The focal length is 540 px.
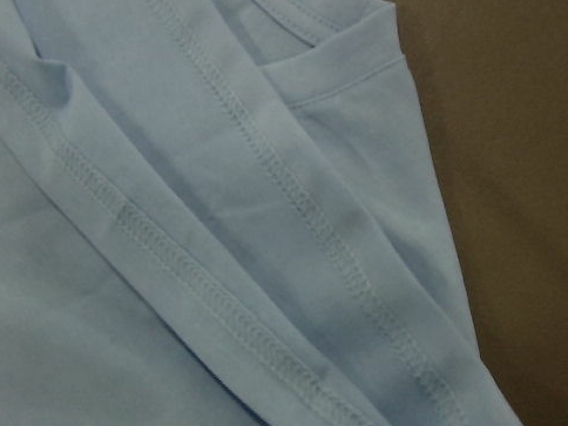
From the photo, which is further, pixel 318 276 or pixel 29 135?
pixel 29 135

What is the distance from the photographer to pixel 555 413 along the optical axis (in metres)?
0.16

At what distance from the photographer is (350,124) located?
18.3 centimetres

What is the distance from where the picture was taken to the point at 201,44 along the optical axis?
0.646 feet

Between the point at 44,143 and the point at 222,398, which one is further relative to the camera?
the point at 44,143

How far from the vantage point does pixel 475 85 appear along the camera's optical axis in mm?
180

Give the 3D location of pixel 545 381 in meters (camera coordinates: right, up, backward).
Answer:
(0.079, -0.051, -0.163)

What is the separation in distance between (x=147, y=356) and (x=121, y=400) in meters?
0.02

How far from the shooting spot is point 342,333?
17.4cm

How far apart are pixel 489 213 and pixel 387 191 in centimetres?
3.3

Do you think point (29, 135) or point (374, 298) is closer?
point (374, 298)

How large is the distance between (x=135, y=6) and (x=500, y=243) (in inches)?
6.11

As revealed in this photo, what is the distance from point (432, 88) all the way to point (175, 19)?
0.316 feet

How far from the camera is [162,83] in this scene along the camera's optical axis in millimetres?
197

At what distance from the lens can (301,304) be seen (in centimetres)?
17.8

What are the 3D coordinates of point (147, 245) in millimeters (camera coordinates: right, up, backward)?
(-47, -11, -188)

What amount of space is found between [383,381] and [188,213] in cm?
8.5

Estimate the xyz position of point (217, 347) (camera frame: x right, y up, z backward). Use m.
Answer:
(-0.022, -0.045, -0.179)

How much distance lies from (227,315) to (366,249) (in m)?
0.05

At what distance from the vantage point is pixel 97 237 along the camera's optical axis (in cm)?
19.1

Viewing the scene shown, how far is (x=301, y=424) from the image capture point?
0.17 m
